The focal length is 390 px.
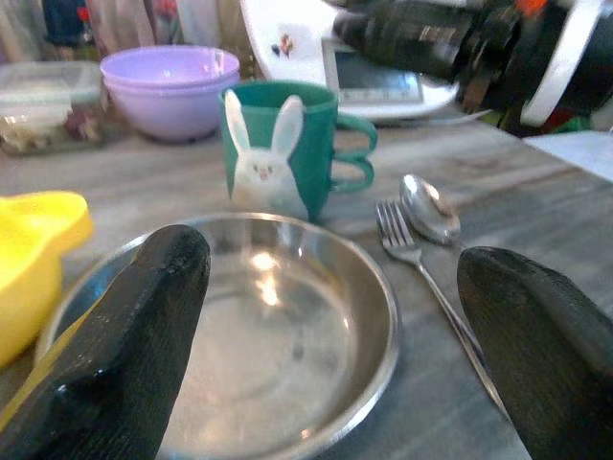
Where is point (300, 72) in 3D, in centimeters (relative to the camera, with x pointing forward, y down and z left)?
(44.7, -17.9, 1.2)

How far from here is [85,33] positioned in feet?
1.627

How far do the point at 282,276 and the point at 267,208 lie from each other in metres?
0.052

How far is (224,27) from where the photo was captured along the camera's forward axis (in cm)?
56.9

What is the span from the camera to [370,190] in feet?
1.132

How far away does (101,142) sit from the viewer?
1.352 ft

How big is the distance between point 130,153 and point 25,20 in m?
0.293

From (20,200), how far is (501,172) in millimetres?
395

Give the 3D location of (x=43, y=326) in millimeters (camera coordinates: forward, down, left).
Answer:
(179, 46, 124)

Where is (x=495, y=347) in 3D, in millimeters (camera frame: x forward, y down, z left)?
(84, 26, -40)

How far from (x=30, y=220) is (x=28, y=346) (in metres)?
0.065

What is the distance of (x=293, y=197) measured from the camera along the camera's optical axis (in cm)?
25.8

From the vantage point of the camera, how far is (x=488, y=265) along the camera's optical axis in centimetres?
8.9

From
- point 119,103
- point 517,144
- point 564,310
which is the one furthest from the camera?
point 517,144

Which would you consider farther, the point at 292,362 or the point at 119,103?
the point at 119,103

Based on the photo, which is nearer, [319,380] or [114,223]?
[319,380]

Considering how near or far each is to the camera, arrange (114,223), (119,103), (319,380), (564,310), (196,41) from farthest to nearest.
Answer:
1. (196,41)
2. (119,103)
3. (114,223)
4. (319,380)
5. (564,310)

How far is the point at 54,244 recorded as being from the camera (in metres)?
0.180

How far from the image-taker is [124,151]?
39.7 centimetres

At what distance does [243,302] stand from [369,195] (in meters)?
0.161

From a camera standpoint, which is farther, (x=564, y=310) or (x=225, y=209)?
(x=225, y=209)

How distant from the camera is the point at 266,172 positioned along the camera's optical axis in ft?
0.805

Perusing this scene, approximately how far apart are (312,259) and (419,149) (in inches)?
10.25
